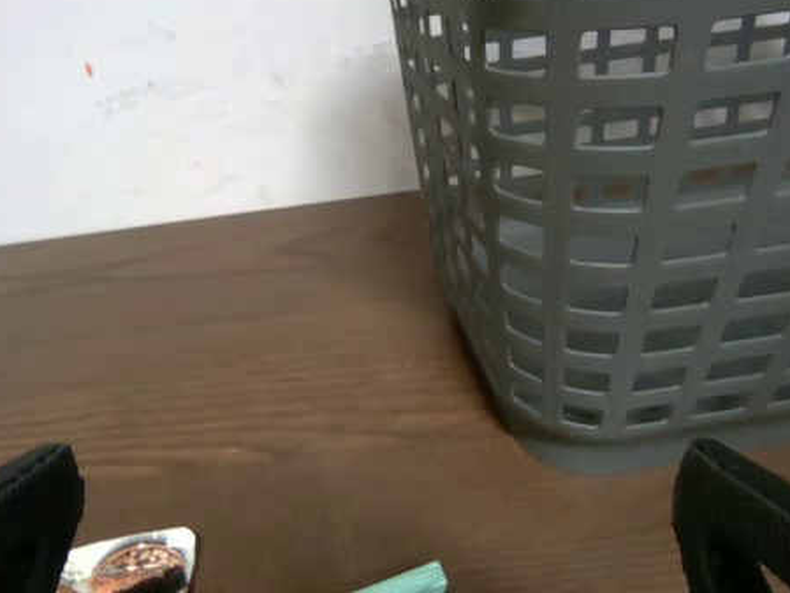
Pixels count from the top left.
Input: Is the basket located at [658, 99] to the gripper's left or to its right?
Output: right
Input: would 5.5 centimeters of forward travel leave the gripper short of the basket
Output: Yes
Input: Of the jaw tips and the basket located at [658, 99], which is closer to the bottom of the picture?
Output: The jaw tips
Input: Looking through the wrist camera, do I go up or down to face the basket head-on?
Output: up
